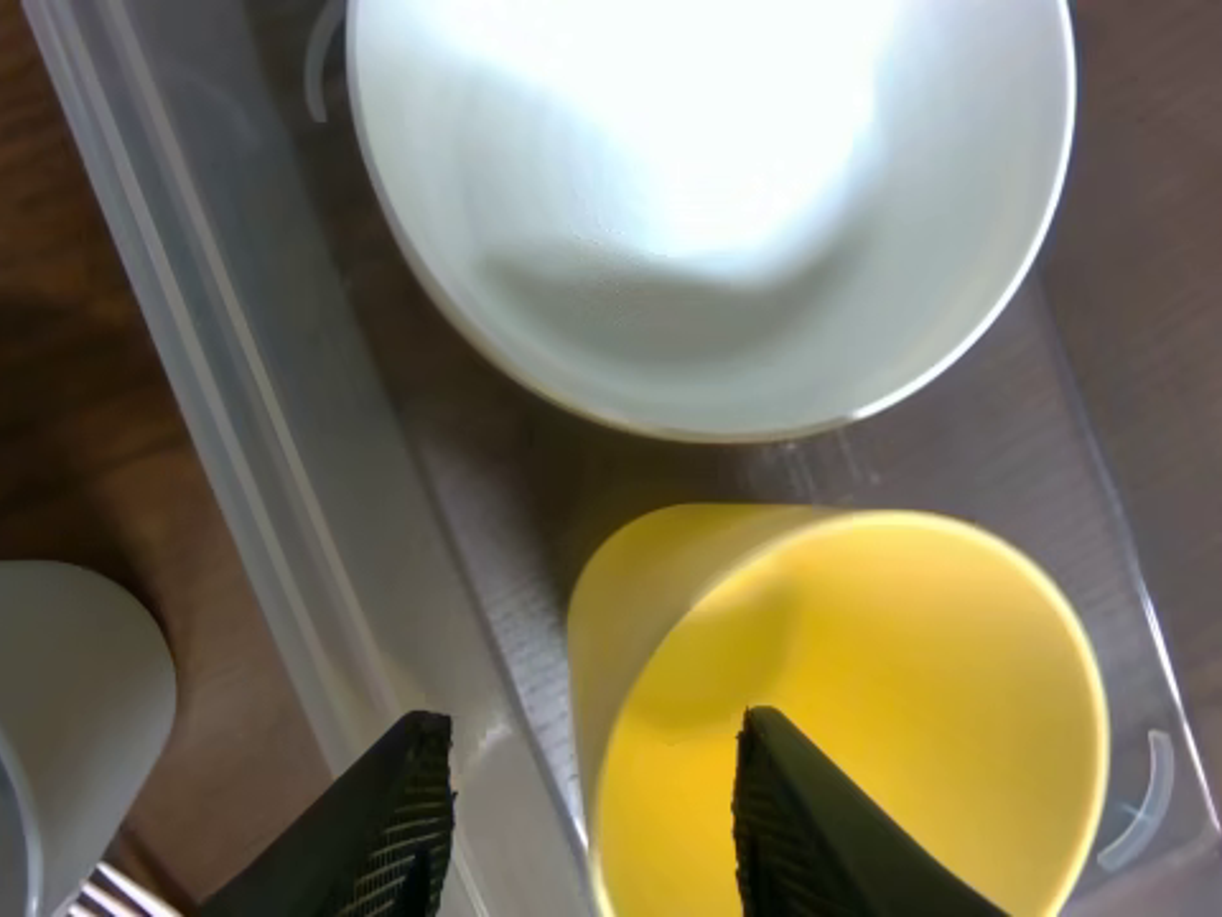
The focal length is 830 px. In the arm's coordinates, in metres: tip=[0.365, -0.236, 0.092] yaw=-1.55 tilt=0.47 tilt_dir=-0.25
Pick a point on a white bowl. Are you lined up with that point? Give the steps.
White bowl: pixel (716, 192)
Where the gripper would land: (509, 602)
Error right in the picture ~ 0.044 m
Error up in the picture ~ 0.094 m
Picture right, in the arm's axes = (cos(yaw), sin(yaw)) = (cos(-1.55), sin(-1.55)) = (0.021, -1.000)
Picture up, in the arm's axes = (-sin(yaw), cos(yaw)) = (1.000, 0.021)
Move = error right * picture right + error up * picture up = 0.044 * (0.021, -1.000) + 0.094 * (1.000, 0.021) = (0.095, -0.042) m
Goal = tip + move = (0.365, -0.236) + (0.095, -0.042) = (0.460, -0.278) m
Length of the move = sqrt(0.095**2 + (-0.042)**2) = 0.104 m
Lined up (within 0.02 m)? 0.104 >= 0.02, so no
